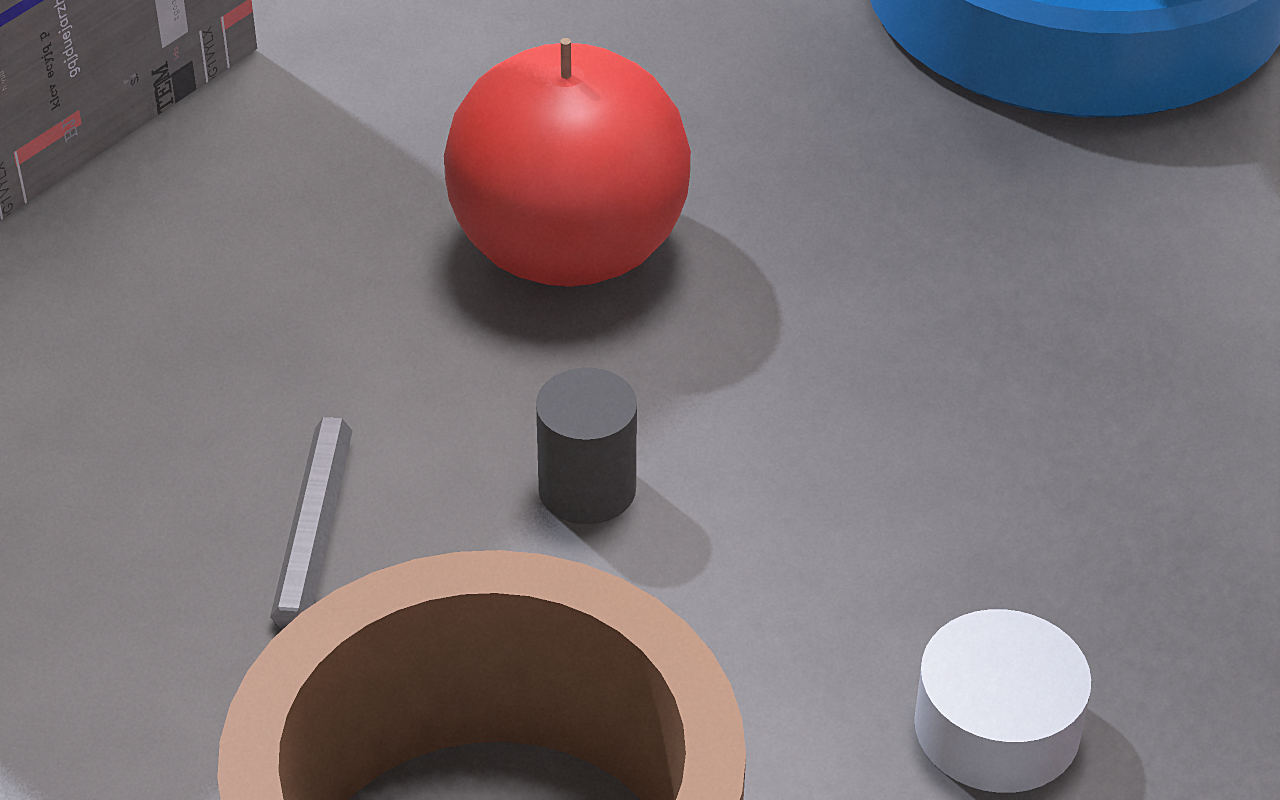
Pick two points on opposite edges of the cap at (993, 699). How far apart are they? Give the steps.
True size: about 3.4 cm
Edge pixels: (918, 689), (1085, 712)
Size in the image = sqrt((1085 - 918)^2 + (712 - 689)^2) = 169 px
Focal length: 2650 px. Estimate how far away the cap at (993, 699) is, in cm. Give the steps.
Distance = focal length * true size / size in the image = 2650 * 3.4 / 169 = 53.3 cm
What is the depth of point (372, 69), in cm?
71.5
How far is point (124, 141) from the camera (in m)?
0.693
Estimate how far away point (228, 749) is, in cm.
49.5
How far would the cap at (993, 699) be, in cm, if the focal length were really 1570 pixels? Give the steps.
Distance = focal length * true size / size in the image = 1570 * 3.4 / 169 = 31.6 cm
